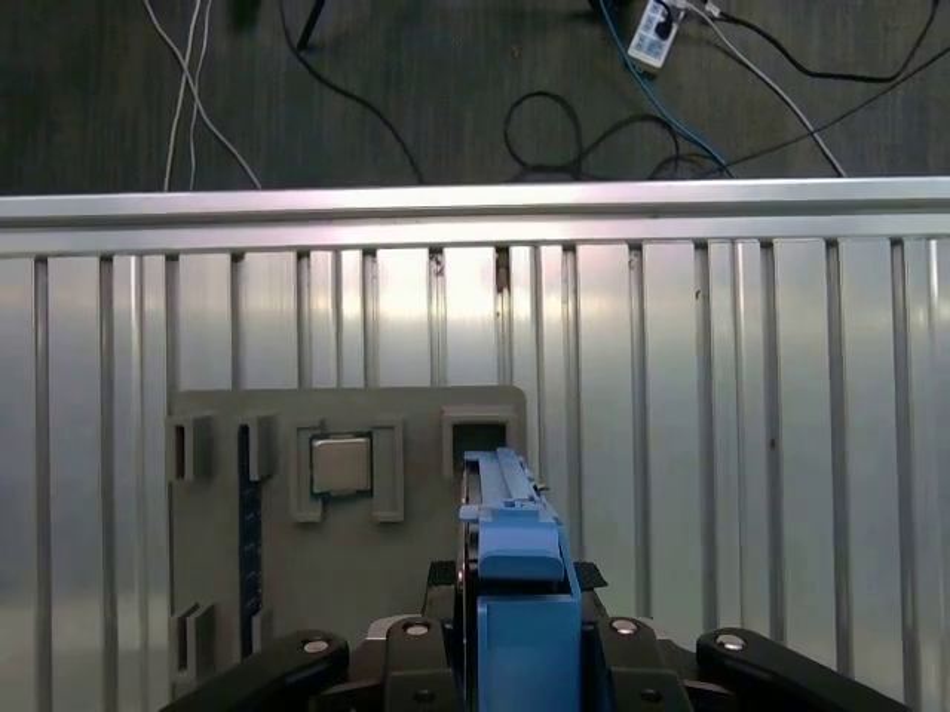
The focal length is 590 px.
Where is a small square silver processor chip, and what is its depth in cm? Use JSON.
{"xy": [342, 463], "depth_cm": 33.3}
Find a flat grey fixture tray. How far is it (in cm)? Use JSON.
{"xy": [345, 595], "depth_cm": 34.1}
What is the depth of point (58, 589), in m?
0.350
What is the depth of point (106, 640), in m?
0.351
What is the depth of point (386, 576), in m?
0.341
